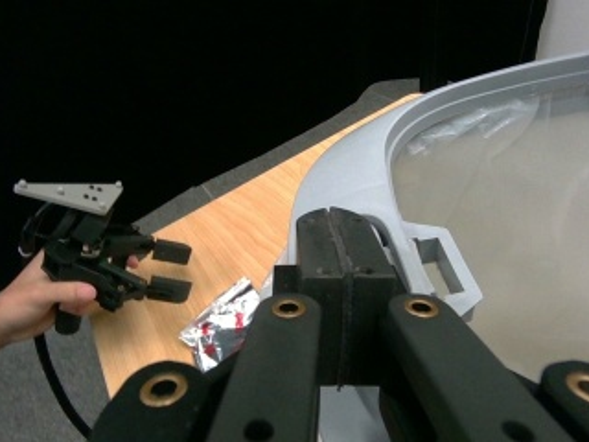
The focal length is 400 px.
* **spatial distance the surface at 69,78 to the surface at 70,236 (cm):** 90
* **the surface at 69,78 range from camera (cm):** 106
* **viewer distance to the surface at 315,52 (cm):** 142
